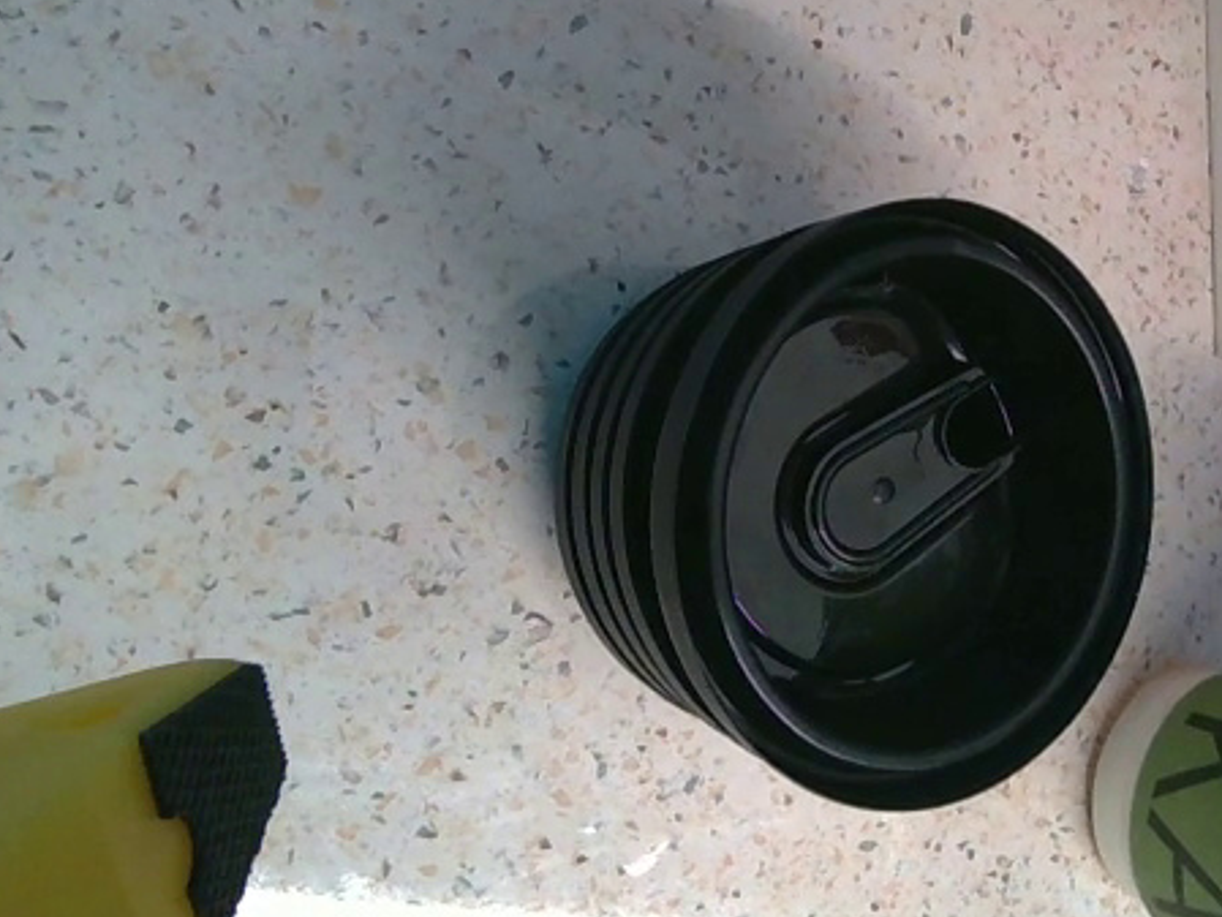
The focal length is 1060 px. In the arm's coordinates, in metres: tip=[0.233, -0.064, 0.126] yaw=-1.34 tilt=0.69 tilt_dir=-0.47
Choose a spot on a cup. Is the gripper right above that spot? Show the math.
Cup: pixel (1185, 795)
Going straight down, the gripper lands at: (468, 535)
Gap right in the image ≈ 0.153 m
Gap up in the image ≈ -0.065 m
Image right, in the arm's axes = (cos(yaw), sin(yaw)) = (cos(-1.34), sin(-1.34)) = (0.229, -0.973)
Image up, in the arm's axes = (-sin(yaw), cos(yaw)) = (0.973, 0.229)
Move = gap right · image right + gap up · image up = 0.153 · (0.229, -0.973) + (-0.065) · (0.973, 0.229) = (-0.028, -0.164) m
Goal = tip + move = (0.233, -0.064) + (-0.028, -0.164) = (0.205, -0.228) m
Distance to move = √((-0.028)² + (-0.164)²) = 0.166 m
Lined up (within 0.02 m)? 0.166 ≥ 0.02, so no
